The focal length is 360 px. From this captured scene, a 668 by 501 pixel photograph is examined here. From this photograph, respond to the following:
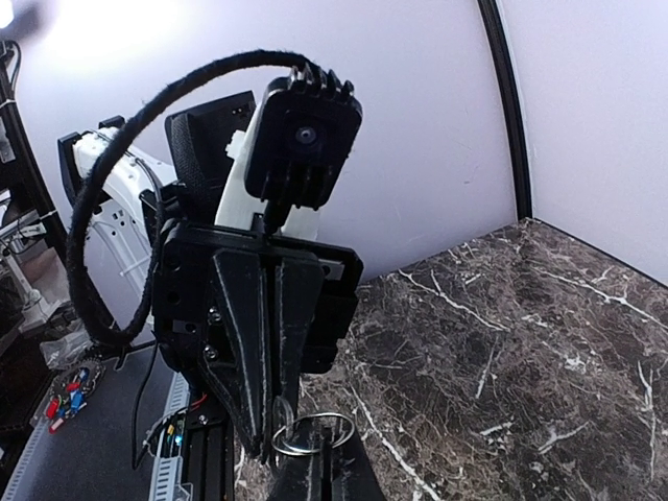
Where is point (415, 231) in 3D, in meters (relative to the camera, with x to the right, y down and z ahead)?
(0.203, -0.044, 0.770)

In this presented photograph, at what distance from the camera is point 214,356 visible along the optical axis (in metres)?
0.152

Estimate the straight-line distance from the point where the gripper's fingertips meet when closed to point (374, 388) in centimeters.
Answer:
39.8

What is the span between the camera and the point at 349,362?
0.524 m

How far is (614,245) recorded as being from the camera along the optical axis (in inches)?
20.95

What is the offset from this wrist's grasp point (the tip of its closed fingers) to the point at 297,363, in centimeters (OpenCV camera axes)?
(-0.9, -1.3, 2.7)

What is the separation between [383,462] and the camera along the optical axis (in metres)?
0.352

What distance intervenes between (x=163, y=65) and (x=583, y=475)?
2.788 ft

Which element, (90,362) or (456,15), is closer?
(456,15)

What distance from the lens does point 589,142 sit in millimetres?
523

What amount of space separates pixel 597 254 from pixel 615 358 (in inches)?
10.73

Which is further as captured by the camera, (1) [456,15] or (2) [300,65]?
(1) [456,15]

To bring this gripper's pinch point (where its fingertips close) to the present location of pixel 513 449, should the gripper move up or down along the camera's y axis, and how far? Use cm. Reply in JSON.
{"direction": "down", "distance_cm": 16.2}

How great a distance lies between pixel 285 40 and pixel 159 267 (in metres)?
0.584

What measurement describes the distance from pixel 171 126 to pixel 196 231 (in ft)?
0.316

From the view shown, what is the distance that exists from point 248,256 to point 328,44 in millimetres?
599

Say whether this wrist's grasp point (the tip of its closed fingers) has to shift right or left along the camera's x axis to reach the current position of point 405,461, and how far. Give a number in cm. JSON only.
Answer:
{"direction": "right", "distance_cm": 9.1}

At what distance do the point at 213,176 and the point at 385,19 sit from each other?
59.8cm

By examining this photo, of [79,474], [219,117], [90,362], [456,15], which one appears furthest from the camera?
[90,362]

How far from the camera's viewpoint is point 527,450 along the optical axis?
0.983ft

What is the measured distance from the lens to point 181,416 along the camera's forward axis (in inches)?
19.59

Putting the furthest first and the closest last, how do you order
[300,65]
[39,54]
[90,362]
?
1. [90,362]
2. [39,54]
3. [300,65]

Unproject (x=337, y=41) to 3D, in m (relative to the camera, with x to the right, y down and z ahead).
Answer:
(0.026, -0.398, 0.599)

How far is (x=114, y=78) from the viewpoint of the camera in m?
0.536

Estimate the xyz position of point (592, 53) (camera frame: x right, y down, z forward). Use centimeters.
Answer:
(45.8, -33.7, 42.5)

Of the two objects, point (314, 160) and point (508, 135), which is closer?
point (314, 160)

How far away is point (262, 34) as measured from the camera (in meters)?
0.569
